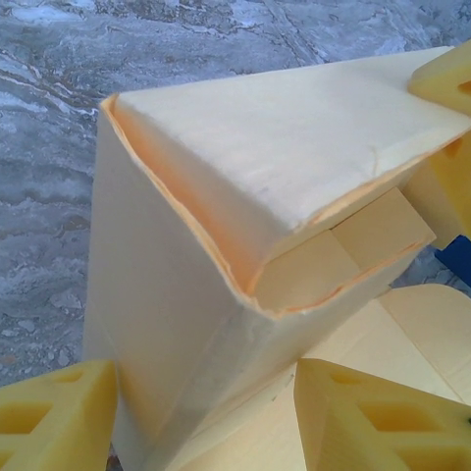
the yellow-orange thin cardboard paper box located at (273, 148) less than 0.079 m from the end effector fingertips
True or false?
True
